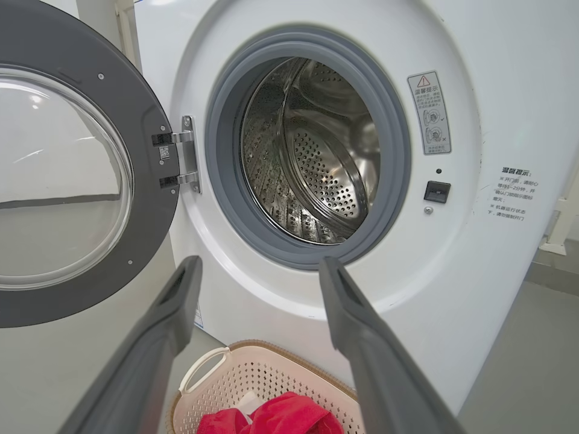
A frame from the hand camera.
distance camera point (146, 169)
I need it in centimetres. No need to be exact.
46
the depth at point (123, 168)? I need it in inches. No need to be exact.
17
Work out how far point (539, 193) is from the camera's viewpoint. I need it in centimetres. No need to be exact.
28
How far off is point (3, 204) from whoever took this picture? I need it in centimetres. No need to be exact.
34
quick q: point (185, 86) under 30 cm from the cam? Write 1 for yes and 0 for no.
0
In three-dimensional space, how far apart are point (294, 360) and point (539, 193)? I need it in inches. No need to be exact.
16
